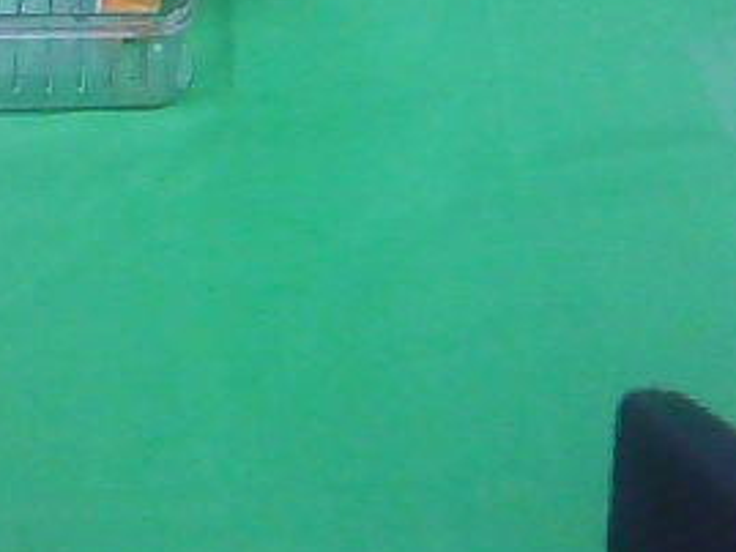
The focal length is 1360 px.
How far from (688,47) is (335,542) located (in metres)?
0.225

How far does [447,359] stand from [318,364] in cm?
3.7

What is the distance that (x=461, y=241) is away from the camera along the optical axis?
0.429 m

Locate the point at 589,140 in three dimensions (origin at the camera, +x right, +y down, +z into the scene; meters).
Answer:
(0.072, -0.045, 0.458)

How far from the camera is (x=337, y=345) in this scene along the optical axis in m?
0.403

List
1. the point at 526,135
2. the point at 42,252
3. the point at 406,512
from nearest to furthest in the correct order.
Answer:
the point at 406,512
the point at 42,252
the point at 526,135

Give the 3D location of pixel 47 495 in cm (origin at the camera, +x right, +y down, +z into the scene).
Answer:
(-8.6, 5.9, 36.7)

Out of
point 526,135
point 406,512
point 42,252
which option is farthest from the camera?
point 526,135

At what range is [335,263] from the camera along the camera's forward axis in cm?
41.9

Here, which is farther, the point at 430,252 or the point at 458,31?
the point at 458,31

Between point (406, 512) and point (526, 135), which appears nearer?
point (406, 512)

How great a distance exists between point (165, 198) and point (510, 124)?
11.8cm

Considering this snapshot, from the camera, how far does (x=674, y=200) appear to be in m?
0.448

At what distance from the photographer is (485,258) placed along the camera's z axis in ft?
1.401

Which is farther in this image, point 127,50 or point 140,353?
point 127,50

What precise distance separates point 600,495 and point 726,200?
0.116 metres

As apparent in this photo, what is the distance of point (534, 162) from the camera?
451 millimetres

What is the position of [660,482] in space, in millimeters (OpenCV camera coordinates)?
(23, 16, 113)

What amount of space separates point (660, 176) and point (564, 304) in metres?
0.062

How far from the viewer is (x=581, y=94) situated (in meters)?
0.470

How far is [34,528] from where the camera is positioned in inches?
14.21

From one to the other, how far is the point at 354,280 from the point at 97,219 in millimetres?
82

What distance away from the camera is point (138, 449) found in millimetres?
377
